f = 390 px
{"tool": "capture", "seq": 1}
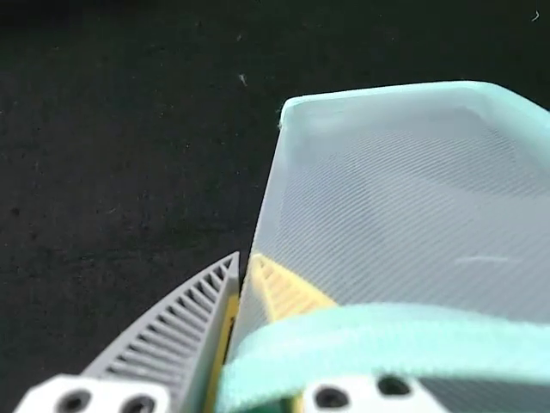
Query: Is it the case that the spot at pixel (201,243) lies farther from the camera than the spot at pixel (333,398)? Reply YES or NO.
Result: YES
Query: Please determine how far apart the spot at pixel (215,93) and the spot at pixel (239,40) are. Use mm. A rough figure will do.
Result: About 44 mm
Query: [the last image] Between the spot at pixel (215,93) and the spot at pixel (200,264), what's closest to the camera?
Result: The spot at pixel (200,264)
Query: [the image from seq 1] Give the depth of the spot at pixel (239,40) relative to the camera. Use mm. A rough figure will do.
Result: About 270 mm
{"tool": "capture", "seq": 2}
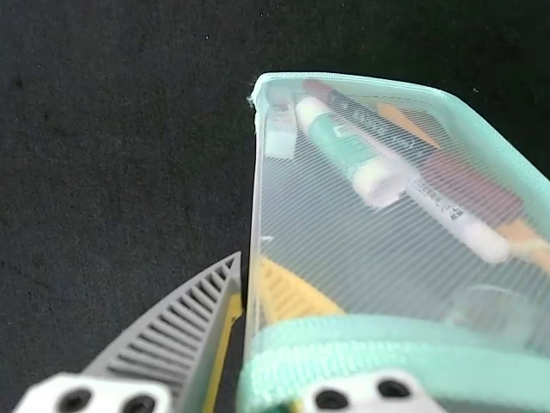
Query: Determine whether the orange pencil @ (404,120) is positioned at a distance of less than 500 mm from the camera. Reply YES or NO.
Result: YES
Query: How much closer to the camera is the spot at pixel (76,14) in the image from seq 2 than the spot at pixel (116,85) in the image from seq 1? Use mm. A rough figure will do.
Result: 44 mm
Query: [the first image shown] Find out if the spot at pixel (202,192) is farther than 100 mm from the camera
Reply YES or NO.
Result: YES
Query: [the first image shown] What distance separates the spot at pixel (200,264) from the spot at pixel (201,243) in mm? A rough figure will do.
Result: About 12 mm
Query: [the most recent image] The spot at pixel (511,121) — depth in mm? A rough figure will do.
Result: About 237 mm
